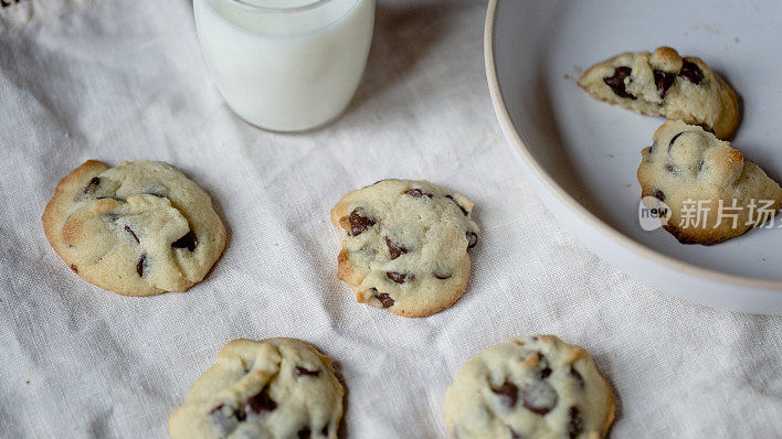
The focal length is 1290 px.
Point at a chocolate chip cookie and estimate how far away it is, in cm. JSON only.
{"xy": [134, 226], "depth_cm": 48.2}
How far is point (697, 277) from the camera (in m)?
0.448
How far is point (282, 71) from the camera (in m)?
0.483
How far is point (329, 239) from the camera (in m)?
0.502
